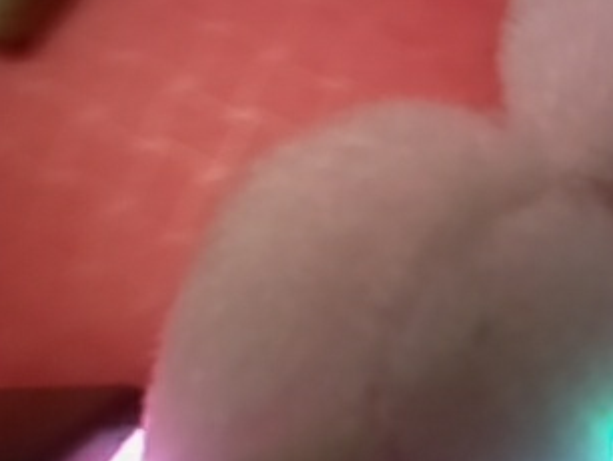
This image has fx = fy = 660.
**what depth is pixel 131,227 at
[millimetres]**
I'd say 77 mm.

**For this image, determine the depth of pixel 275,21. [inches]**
Close to 3.1 in.

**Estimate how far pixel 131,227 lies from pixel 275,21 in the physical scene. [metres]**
They're about 0.029 m apart.

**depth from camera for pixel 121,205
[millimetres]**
Close to 77 mm.

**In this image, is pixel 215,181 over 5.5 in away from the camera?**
No.

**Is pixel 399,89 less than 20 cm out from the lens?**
Yes.

